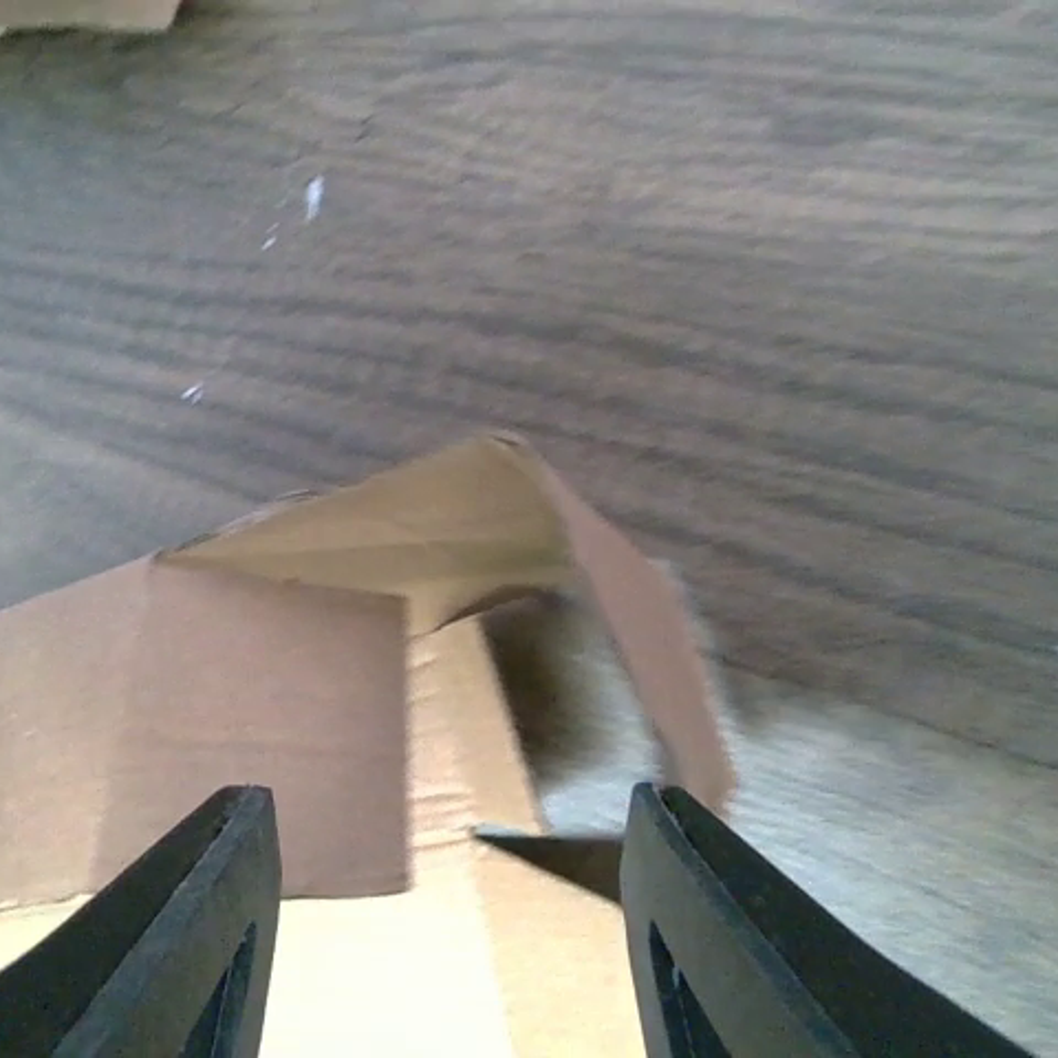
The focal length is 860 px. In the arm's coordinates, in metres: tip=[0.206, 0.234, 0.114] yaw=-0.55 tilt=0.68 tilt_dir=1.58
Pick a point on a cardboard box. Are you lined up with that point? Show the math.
Cardboard box: pixel (492, 942)
Where the gripper would land if lowered vertically: (635, 740)
Gap right in the picture ≈ -0.033 m
Gap up in the picture ≈ -0.047 m
Picture right, in the arm's axes = (cos(yaw), sin(yaw)) = (cos(-0.55), sin(-0.55)) = (0.853, -0.523)
Picture up, in the arm's axes = (-sin(yaw), cos(yaw)) = (0.523, 0.853)
Move = gap right × picture right + gap up × picture up = -0.033 × (0.853, -0.523) + (-0.047) × (0.523, 0.853) = (-0.053, -0.023) m
Target = tip + move = (0.206, 0.234) + (-0.053, -0.023) = (0.153, 0.211) m
Length of the move = √((-0.053)² + (-0.023)²) = 0.058 m
Lined up (within 0.02 m)? 0.058 ≥ 0.02, so no
